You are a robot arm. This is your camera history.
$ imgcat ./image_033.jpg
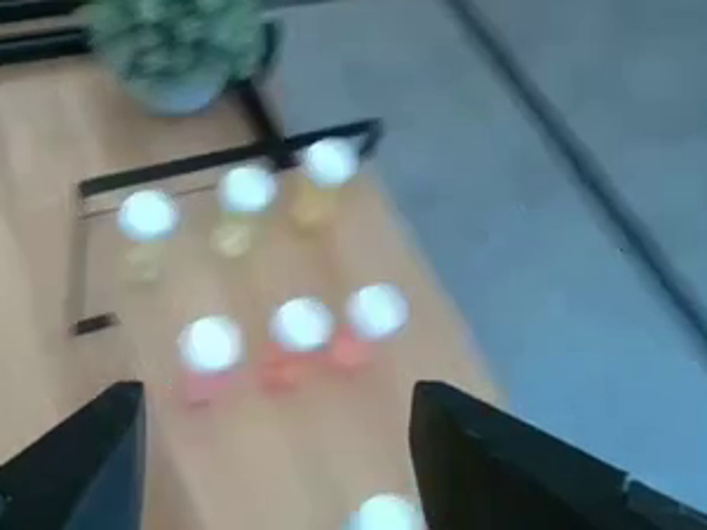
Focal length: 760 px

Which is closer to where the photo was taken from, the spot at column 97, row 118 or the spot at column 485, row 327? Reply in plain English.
The spot at column 97, row 118 is the nearer one.
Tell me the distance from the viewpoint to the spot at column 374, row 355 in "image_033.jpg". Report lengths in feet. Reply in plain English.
1.5 ft.
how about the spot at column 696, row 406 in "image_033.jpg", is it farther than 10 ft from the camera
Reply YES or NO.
NO
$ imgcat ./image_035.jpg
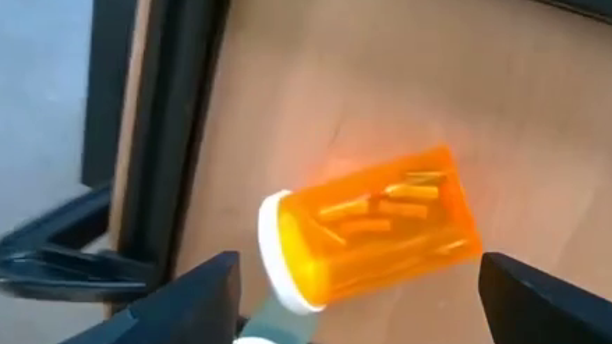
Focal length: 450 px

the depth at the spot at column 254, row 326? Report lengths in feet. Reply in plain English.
Somewhere near 0.5 ft.
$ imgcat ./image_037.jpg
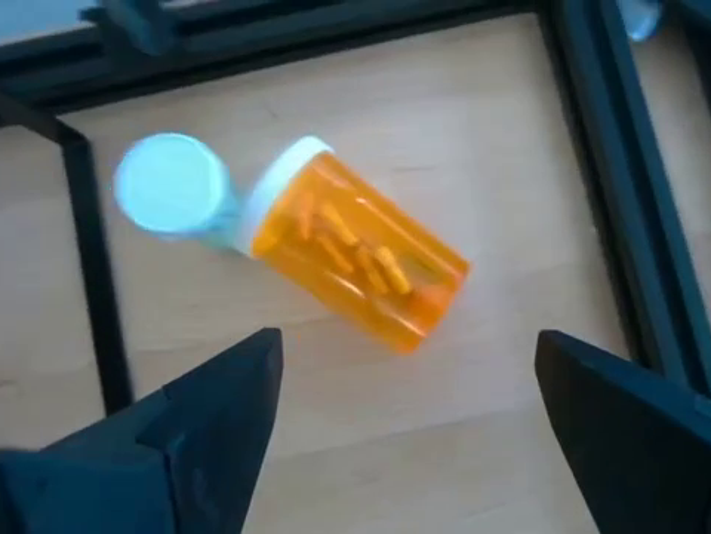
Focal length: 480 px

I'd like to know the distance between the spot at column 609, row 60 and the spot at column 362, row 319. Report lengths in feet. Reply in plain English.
approx 0.4 ft
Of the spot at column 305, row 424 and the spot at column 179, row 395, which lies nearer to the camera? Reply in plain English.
The spot at column 179, row 395 is nearer.
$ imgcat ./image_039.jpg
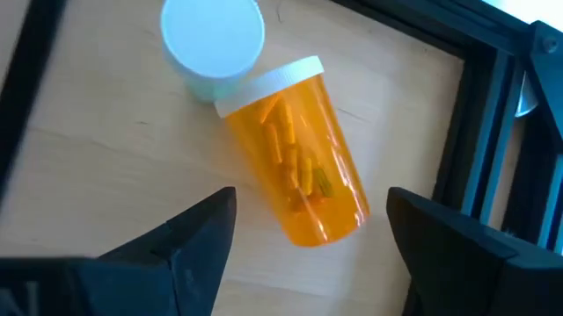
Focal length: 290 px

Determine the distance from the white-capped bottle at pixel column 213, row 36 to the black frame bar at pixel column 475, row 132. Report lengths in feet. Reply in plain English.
I'd say 0.5 ft.
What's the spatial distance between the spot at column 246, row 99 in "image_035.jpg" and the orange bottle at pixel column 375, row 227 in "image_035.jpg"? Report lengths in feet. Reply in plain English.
That's roughly 0.2 ft.
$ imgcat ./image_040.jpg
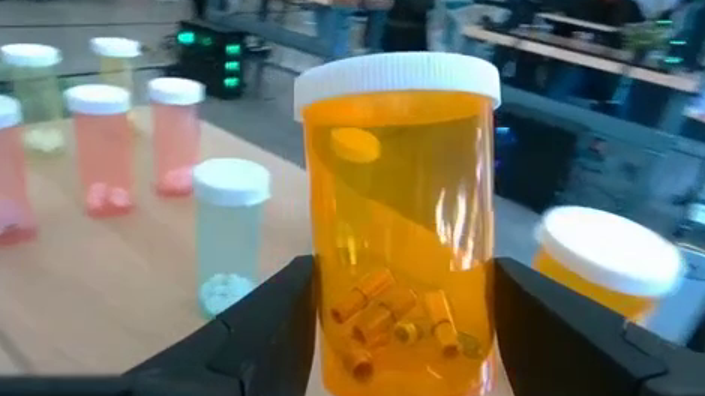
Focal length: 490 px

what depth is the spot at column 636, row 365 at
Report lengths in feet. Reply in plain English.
Its depth is about 0.2 ft.
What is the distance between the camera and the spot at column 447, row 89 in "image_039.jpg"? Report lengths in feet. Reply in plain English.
Estimated at 0.5 ft.
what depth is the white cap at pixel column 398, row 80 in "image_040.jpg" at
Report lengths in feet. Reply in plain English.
It's roughly 0.3 ft from the lens.
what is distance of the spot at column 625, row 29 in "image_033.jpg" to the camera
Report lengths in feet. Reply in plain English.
Maybe 8.2 ft.
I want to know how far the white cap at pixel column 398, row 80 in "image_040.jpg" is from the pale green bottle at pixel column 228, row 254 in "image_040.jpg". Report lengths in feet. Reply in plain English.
Close to 0.4 ft.
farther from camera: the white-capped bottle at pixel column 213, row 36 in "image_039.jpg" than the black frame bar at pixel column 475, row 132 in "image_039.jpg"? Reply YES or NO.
NO
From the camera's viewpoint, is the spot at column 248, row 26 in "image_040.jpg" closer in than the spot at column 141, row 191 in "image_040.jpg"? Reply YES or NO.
NO
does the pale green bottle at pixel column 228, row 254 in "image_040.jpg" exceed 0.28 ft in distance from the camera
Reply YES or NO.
YES
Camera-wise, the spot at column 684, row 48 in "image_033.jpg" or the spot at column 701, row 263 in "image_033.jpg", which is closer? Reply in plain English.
The spot at column 701, row 263 in "image_033.jpg" is closer to the camera.
